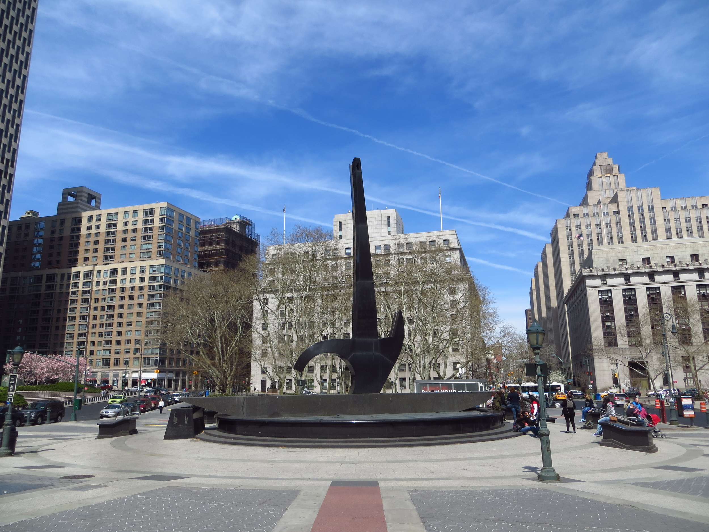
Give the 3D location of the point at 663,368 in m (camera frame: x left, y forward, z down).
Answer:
(-49.13, 77.56, 16.25)

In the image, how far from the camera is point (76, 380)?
39219mm

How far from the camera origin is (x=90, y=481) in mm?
11273

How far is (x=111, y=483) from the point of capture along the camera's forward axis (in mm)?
11062

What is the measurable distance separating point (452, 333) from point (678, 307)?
37.1 m

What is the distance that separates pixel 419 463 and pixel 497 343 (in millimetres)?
41347

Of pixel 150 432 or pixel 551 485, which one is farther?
pixel 150 432

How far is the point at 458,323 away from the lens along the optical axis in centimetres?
5025

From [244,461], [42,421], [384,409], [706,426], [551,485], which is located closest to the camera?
[551,485]

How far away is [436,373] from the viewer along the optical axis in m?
79.2

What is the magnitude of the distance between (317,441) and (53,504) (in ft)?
29.8

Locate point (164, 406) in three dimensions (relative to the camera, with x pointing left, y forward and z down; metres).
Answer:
(17.83, 45.62, 13.12)

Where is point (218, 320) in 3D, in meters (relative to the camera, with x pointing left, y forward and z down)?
(14.04, 50.31, 5.59)

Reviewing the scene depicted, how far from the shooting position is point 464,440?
57.4 feet

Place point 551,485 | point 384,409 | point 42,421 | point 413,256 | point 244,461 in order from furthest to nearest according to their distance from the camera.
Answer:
point 413,256 > point 42,421 > point 384,409 > point 244,461 > point 551,485

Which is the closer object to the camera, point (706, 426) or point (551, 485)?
point (551, 485)

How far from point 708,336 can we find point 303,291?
221 feet

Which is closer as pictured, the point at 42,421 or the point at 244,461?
the point at 244,461

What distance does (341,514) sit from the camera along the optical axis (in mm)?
8062

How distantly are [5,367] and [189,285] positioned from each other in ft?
73.7

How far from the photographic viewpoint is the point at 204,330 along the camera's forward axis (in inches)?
1984

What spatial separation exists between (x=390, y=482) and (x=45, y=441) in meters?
17.4

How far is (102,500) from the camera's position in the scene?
362 inches
